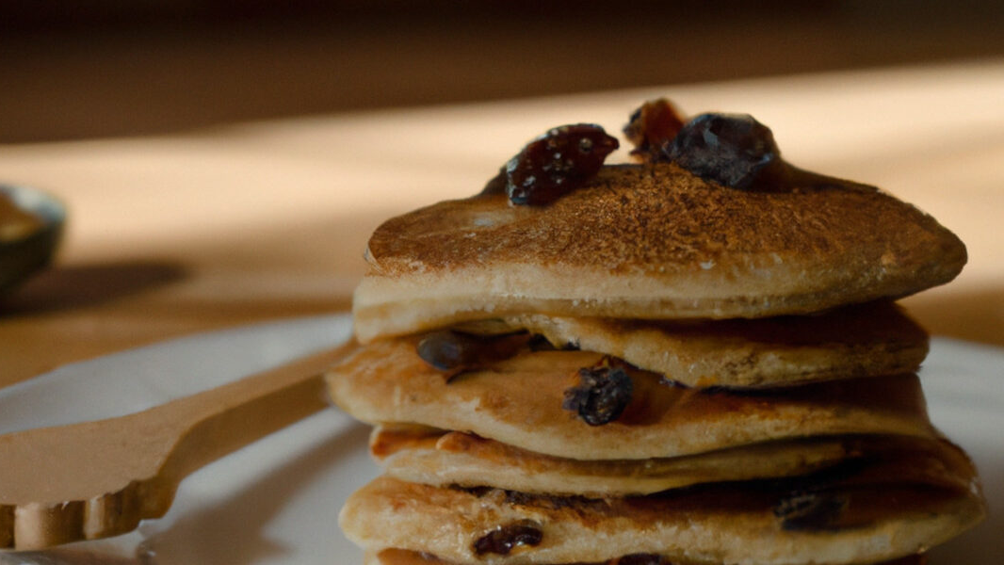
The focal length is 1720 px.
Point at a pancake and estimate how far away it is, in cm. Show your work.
Location: (647, 253)
Edges: (371, 266), (959, 239)
Size in pixels = sqrt((959 - 371)**2 + (266 - 239)**2) = 589 px
Real size ~ 8.8 cm
Distance = focal length * real size / size in pixels = 1720 * 8.8 / 589 = 25.7 cm
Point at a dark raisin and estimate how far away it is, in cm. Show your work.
Location: (727, 151)
Edges: (666, 143), (783, 162)
Size in pixels = sqrt((783 - 666)**2 + (162 - 143)**2) = 119 px
Real size ~ 1.9 cm
Distance = focal length * real size / size in pixels = 1720 * 1.9 / 119 = 27.5 cm
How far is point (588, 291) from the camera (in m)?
0.25
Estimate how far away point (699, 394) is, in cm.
26.0
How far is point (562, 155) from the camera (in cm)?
27.9
